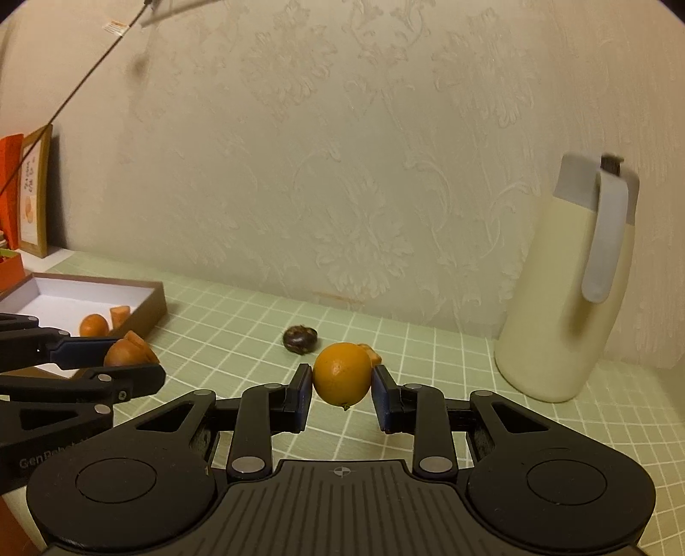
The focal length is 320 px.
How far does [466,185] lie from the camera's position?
1.215ft

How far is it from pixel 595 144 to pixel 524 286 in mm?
232

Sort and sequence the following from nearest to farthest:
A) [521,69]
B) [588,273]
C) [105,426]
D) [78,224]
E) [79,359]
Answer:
[105,426]
[79,359]
[588,273]
[521,69]
[78,224]

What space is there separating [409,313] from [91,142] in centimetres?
74.1

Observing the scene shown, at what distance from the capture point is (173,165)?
458mm

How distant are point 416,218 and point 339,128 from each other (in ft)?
0.514

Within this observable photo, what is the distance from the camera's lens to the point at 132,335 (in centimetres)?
15.8

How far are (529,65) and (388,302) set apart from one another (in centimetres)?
39.4

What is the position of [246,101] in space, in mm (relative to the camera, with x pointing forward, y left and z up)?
(388, 141, 280)

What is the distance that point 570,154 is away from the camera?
0.245 m

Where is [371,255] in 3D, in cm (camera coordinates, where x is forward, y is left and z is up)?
(44.3, -3.8, 5.3)

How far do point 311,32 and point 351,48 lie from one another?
0.064 m

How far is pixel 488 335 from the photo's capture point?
0.443 meters

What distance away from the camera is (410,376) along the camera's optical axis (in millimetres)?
344

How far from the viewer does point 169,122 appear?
0.425 m

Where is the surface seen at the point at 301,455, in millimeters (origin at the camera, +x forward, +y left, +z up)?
(241, 35, -134)

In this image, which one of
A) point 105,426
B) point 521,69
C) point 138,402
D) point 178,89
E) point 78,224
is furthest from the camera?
point 78,224

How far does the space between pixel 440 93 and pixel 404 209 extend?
0.165m

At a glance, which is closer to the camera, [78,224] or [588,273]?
[588,273]

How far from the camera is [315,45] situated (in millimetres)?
334

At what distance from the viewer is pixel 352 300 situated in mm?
479

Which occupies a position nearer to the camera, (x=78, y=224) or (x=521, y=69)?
(x=521, y=69)

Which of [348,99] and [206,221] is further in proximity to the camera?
[206,221]
